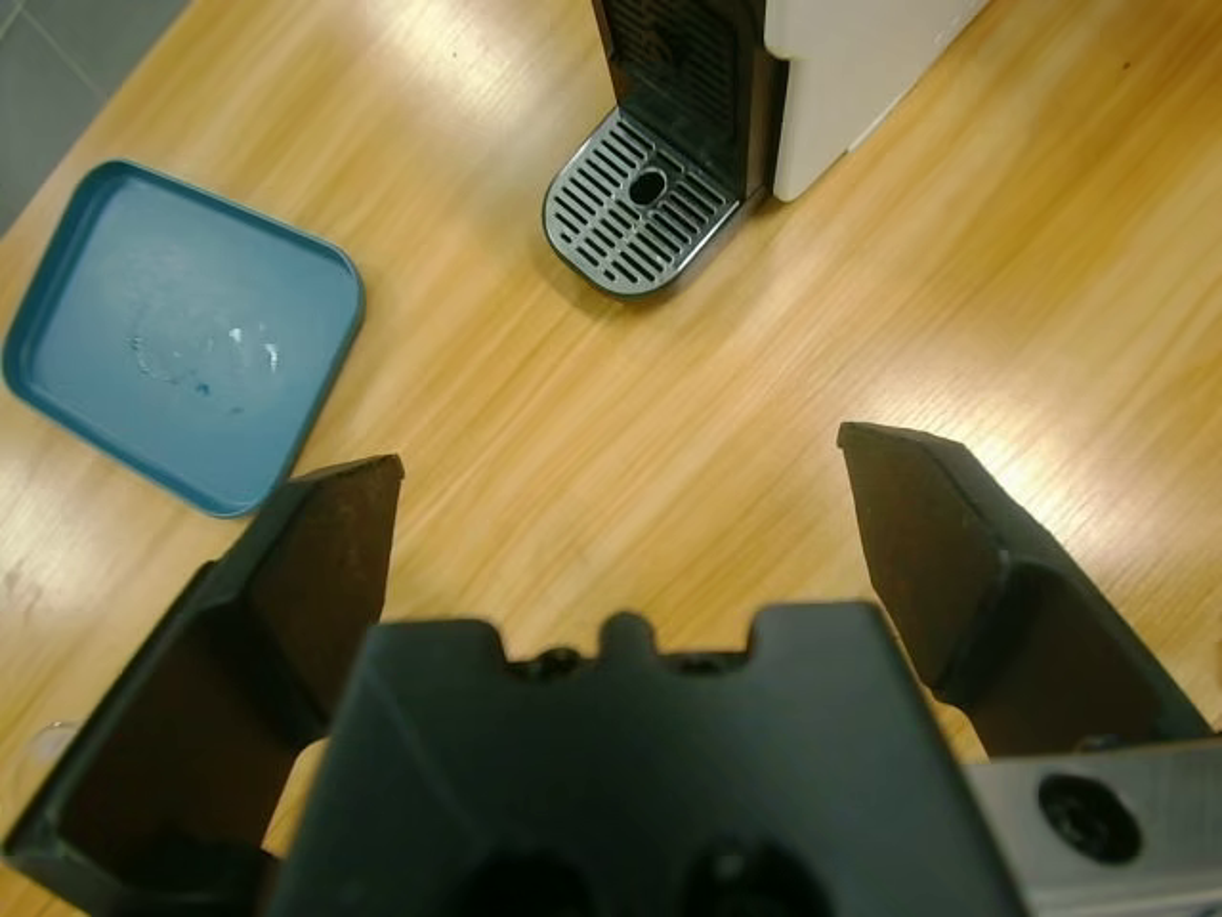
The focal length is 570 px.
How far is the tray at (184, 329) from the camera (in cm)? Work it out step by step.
Real span ~ 17.0 cm
Edge pixels: (120, 459), (241, 208)
Apparent span = sqrt((241 - 120)**2 + (459 - 208)**2) = 279 px
Distance = focal length * real span / apparent span = 570 * 17.0 / 279 = 34.7 cm
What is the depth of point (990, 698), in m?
0.08
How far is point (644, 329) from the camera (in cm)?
29.9
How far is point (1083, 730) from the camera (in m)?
0.07
